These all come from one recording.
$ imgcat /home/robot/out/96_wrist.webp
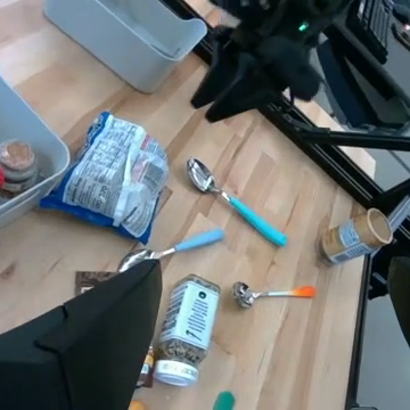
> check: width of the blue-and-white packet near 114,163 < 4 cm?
No.
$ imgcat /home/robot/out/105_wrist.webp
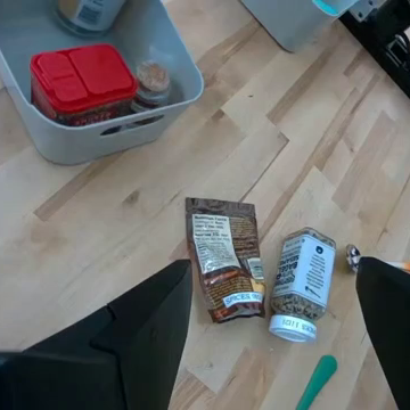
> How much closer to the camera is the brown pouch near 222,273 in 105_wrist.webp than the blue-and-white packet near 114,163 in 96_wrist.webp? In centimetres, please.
6.1 cm.
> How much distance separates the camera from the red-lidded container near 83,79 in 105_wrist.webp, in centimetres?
26.1 cm.
